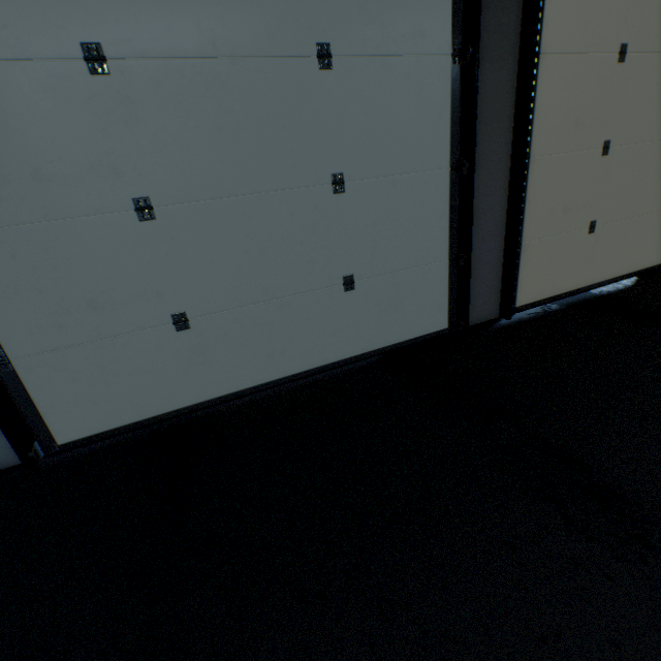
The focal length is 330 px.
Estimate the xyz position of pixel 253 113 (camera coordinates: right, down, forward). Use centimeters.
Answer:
(-33, -95, 144)

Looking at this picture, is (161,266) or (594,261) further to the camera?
(594,261)

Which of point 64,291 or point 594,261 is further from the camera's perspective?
point 594,261

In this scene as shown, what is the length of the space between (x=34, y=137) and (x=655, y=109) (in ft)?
11.8

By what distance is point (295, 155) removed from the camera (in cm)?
155

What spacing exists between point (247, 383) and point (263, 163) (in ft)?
3.68

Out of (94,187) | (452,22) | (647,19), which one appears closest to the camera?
(94,187)

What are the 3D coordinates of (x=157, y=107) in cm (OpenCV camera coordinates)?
(-69, -89, 131)

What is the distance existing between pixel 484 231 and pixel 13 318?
250 centimetres

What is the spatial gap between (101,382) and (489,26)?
2.64 metres

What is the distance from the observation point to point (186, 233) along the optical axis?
4.90 ft

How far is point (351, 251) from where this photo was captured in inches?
71.4

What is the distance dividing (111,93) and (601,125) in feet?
9.17

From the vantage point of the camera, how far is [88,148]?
4.19 ft

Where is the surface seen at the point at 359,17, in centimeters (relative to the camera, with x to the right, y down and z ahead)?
(13, -139, 147)

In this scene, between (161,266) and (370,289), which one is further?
(370,289)

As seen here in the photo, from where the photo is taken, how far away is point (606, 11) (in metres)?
1.91

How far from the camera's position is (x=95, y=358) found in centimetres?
152

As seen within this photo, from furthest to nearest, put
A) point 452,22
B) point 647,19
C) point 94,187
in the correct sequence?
1. point 647,19
2. point 452,22
3. point 94,187

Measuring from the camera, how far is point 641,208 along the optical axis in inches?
101

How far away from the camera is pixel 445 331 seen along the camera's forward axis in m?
2.25

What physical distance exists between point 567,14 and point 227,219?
7.17 ft

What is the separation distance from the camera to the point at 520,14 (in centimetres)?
175
